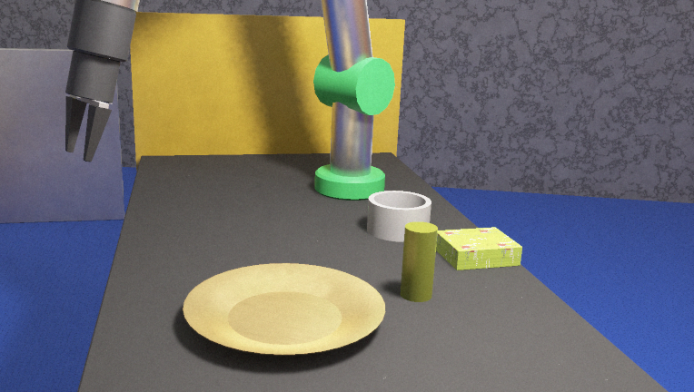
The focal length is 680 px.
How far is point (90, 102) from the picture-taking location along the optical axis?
809 mm

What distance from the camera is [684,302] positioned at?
2.400m

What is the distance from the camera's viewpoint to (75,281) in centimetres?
234.8

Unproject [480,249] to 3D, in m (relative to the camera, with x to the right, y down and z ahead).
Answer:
(0.172, 0.068, 0.880)

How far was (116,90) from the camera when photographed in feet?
9.159

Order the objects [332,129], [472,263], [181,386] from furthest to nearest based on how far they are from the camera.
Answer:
[332,129] → [472,263] → [181,386]

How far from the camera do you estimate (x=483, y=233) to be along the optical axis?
936 millimetres

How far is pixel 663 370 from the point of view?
1959 millimetres

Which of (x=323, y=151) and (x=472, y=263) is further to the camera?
(x=323, y=151)

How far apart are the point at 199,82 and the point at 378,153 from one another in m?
0.403

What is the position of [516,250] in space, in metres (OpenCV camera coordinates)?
(0.221, 0.072, 0.894)

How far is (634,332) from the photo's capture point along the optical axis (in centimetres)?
217.1

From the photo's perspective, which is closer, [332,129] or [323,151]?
[332,129]

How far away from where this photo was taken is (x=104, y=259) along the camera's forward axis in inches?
100.24

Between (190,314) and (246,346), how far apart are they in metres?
0.084

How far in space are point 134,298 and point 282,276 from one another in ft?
0.553

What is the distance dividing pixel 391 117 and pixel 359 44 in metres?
0.394

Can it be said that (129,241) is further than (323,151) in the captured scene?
No

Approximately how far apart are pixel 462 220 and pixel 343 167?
222 mm

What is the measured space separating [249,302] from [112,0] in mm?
382

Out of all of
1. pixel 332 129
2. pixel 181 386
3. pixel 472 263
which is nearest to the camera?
pixel 181 386

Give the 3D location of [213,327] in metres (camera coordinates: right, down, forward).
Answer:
(-0.134, 0.132, 0.686)

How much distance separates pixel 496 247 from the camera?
0.889m
